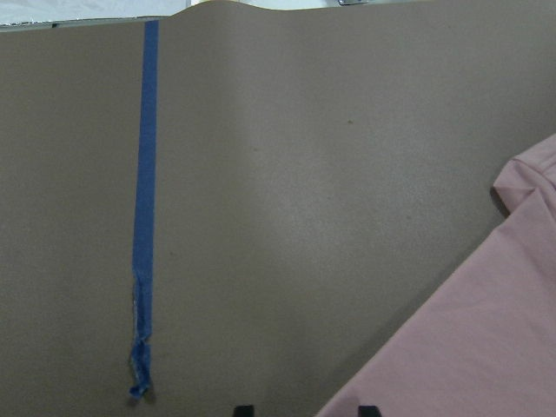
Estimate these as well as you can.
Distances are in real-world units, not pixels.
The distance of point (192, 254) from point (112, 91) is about 13 centimeters.
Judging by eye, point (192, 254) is 20 centimeters from the camera.
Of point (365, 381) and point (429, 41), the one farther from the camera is point (429, 41).
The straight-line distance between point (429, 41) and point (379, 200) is 14 centimeters.
